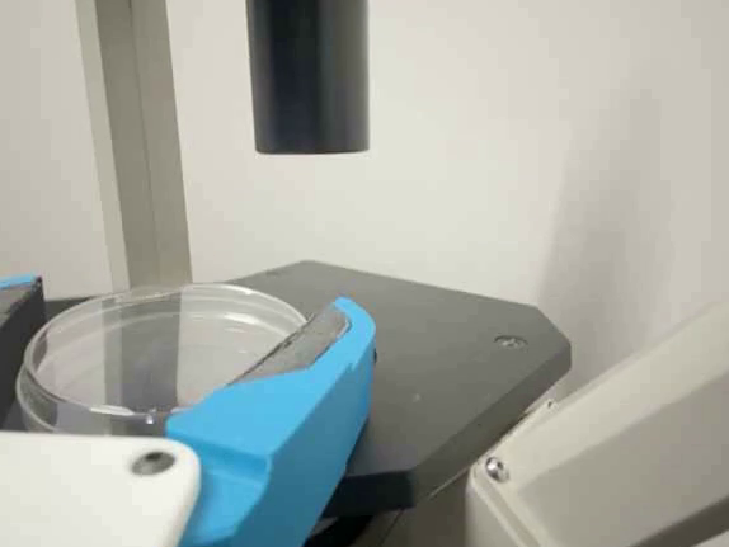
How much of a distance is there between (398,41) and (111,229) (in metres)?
0.243

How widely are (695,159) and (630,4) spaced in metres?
0.097

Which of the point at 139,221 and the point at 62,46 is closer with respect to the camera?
the point at 139,221

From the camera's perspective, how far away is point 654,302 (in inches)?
14.09

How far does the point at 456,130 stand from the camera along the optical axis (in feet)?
1.314

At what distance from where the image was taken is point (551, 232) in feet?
1.251

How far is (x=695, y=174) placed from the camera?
0.327 metres

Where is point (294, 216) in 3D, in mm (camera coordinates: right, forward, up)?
(-65, 504, 53)

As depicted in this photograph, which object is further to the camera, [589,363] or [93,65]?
[589,363]

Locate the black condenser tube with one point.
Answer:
[307, 53]

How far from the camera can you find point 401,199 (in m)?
0.439

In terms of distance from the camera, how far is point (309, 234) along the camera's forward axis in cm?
49.9

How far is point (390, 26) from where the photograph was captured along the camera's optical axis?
0.404m

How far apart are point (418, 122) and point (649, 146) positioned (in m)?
0.157

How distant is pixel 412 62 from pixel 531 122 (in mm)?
100

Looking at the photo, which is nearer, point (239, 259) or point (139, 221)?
point (139, 221)

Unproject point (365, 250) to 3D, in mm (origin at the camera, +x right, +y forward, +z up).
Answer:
(1, 469, 20)

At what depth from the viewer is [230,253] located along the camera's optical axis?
559 millimetres
